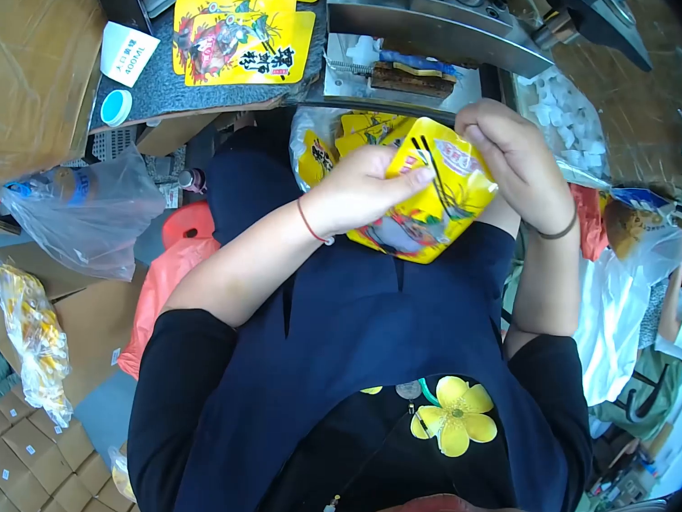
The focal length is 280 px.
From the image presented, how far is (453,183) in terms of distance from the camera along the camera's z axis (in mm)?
254

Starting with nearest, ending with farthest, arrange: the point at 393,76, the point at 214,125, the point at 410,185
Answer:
the point at 410,185 < the point at 393,76 < the point at 214,125

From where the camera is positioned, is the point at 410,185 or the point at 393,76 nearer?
the point at 410,185

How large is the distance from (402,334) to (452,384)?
71 millimetres

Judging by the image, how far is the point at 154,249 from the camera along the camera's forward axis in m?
1.086

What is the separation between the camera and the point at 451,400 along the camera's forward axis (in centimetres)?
21.6

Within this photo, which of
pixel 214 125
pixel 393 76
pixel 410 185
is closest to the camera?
pixel 410 185

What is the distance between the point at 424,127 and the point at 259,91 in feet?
0.722

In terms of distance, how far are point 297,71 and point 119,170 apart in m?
0.567

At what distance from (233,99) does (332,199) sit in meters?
0.213

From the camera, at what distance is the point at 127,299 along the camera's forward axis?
0.918 metres

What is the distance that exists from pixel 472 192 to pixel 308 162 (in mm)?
273

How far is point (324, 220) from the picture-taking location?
25.7 centimetres

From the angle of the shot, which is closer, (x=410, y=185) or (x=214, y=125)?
(x=410, y=185)

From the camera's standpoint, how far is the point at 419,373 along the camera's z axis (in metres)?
0.236

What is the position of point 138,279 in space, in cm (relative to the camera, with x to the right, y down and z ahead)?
(-90.0, 10.5, 101.1)

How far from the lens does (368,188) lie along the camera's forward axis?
0.243m

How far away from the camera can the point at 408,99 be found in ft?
1.029

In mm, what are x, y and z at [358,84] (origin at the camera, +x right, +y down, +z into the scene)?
(27, -219, 310)

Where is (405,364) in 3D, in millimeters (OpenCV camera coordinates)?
(61, 99, 240)

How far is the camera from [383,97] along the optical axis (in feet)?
1.035

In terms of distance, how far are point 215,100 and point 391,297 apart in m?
0.338
